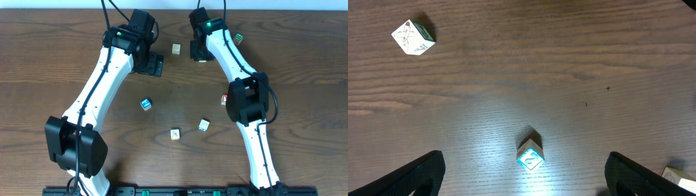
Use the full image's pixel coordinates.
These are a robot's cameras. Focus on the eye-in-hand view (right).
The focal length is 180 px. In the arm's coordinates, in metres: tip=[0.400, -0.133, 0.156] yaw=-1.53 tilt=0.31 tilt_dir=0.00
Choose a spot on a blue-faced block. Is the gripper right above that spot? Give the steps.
Blue-faced block: at (530, 155)
Going straight down, the gripper lands at: (521, 104)
Offset right in the image ≈ 0.012 m
Offset up in the image ≈ -0.065 m
Image right, in the arm's axes = (cos(yaw), sin(yaw)) = (cos(-1.53), sin(-1.53)) = (0.041, -0.999)
Image up, in the arm's axes = (-sin(yaw), cos(yaw)) = (0.999, 0.041)
Move = offset right * image right + offset up * image up = 0.012 * (0.041, -0.999) + (-0.065) * (0.999, 0.041) = (-0.064, -0.015) m
Target = tip + move = (0.400, -0.133) + (-0.064, -0.015) = (0.336, -0.148) m
Length of the move = sqrt((-0.064)^2 + (-0.015)^2) = 0.066 m
Lined up (within 0.02 m)? 0.066 >= 0.02, so no
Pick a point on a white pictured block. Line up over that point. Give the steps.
White pictured block: at (412, 37)
Going straight down, the gripper lands at: (521, 104)
Offset right in the image ≈ -0.134 m
Offset up in the image ≈ 0.089 m
Image right, in the arm's axes = (cos(yaw), sin(yaw)) = (cos(-1.53), sin(-1.53)) = (0.041, -0.999)
Image up, in the arm's axes = (-sin(yaw), cos(yaw)) = (0.999, 0.041)
Move = offset right * image right + offset up * image up = -0.134 * (0.041, -0.999) + 0.089 * (0.999, 0.041) = (0.083, 0.138) m
Target = tip + move = (0.400, -0.133) + (0.083, 0.138) = (0.483, 0.005) m
Length of the move = sqrt(0.083^2 + 0.138^2) = 0.161 m
Lined up before the move (within 0.02 m)? 0.161 >= 0.02, so no
